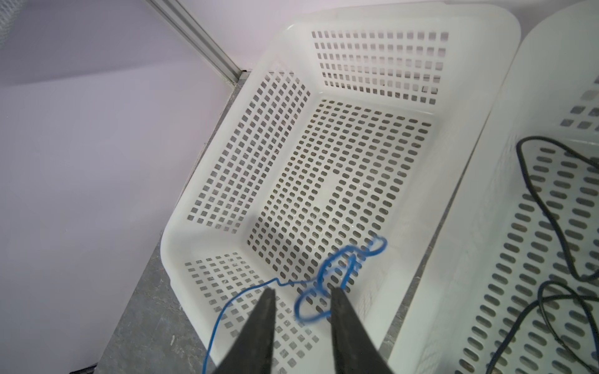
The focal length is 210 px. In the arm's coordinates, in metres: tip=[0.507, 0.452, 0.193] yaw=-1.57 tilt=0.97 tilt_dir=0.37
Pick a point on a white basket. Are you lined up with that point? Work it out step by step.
White basket: at (371, 88)
Going straight down, the gripper lands at: (300, 299)
Offset right in the picture: about 0.034 m
Offset up in the picture: about 0.229 m
Picture right, in the arm's axes = (cos(yaw), sin(yaw)) = (cos(-1.57), sin(-1.57)) = (0.001, -1.000)
Picture up, in the arm's axes = (-sin(yaw), cos(yaw)) = (1.000, 0.001)
Move = offset right * picture right + offset up * picture up = 0.034 * (0.001, -1.000) + 0.229 * (1.000, 0.001) = (0.229, -0.034) m
Target = tip + move = (0.507, 0.452) + (0.229, -0.034) = (0.736, 0.418) m
Length of the move = sqrt(0.229^2 + (-0.034)^2) = 0.232 m
Lined up (within 0.02 m)? 0.232 >= 0.02, so no
